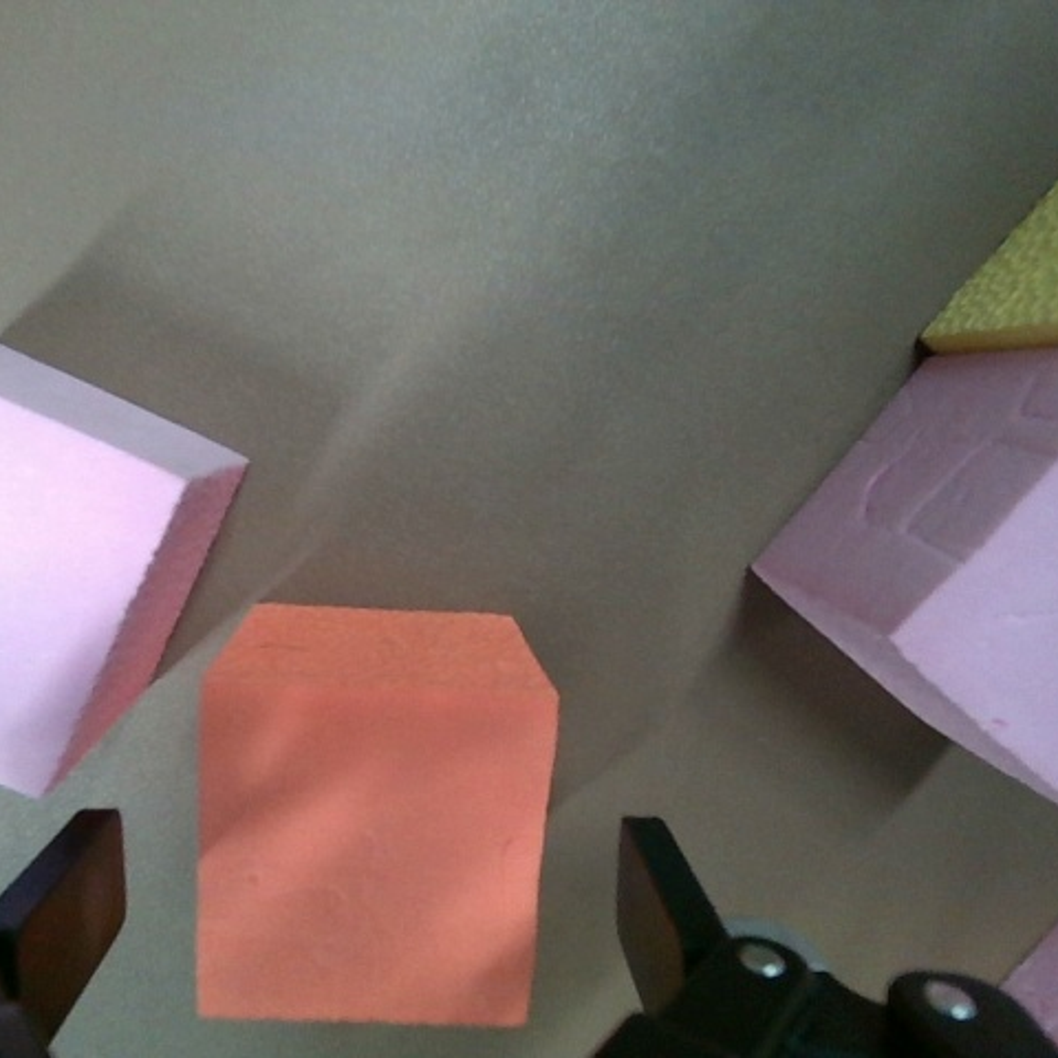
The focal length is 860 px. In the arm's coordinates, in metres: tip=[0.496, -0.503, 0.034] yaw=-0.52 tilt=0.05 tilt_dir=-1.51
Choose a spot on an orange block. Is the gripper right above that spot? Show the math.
Orange block: pixel (378, 818)
Where the gripper would land: (372, 861)
Offset right in the image ≈ 0.003 m
Offset up in the image ≈ 0.018 m
Image right, in the arm's axes = (cos(yaw), sin(yaw)) = (cos(-0.52), sin(-0.52)) = (0.868, -0.497)
Image up, in the arm's axes = (-sin(yaw), cos(yaw)) = (0.497, 0.868)
Move = offset right * image right + offset up * image up = 0.003 * (0.868, -0.497) + 0.018 * (0.497, 0.868) = (0.012, 0.014) m
Target = tip + move = (0.496, -0.503) + (0.012, 0.014) = (0.508, -0.489) m
Length of the move = sqrt(0.012^2 + 0.014^2) = 0.018 m
Lined up (within 0.02 m)? 0.018 < 0.02, so yes
